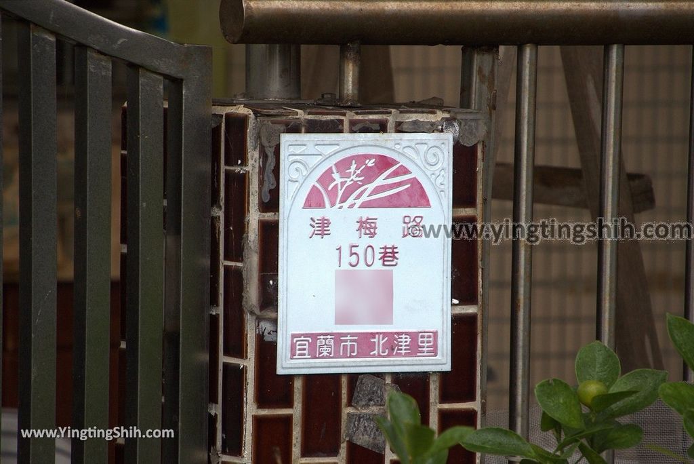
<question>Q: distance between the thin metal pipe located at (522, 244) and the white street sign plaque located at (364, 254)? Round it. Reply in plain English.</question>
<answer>Roughly 0.2 meters.</answer>
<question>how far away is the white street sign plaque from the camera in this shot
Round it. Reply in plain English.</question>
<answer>It's 1.4 meters away.</answer>
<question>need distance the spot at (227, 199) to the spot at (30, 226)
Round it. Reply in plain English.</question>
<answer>Somewhere around 0.2 meters.</answer>
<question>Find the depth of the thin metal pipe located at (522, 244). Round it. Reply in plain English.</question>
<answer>Looks like 1.5 meters.</answer>
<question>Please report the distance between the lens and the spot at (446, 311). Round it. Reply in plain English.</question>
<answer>It's 1.5 meters away.</answer>
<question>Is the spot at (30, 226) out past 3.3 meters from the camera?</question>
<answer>no</answer>
